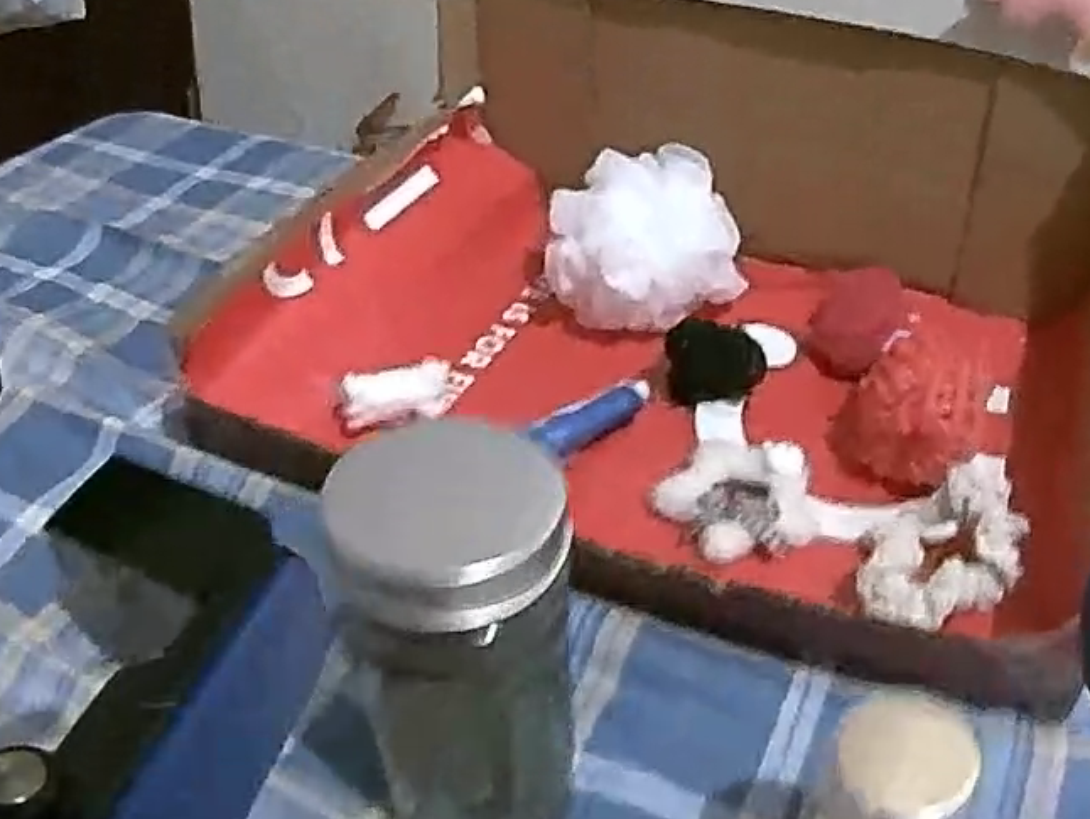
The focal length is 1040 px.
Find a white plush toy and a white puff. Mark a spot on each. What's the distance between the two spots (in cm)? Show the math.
White plush toy: at (739, 500), depth ≈ 39.0 cm
White puff: at (647, 238), depth ≈ 47.5 cm
Offset across the image ≈ 10.9 cm
Depth offset = 47.5 - 39.0 = 8.5 cm
Total distance = √(offset across the image² + depth offset²) = √(10.9² + 8.5²) = 13.8 cm
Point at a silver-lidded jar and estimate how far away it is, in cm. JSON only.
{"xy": [461, 635], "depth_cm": 21.3}
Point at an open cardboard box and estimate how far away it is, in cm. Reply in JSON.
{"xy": [807, 112], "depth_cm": 52.5}
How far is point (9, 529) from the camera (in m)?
0.346
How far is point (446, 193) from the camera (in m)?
0.545
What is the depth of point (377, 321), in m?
0.472
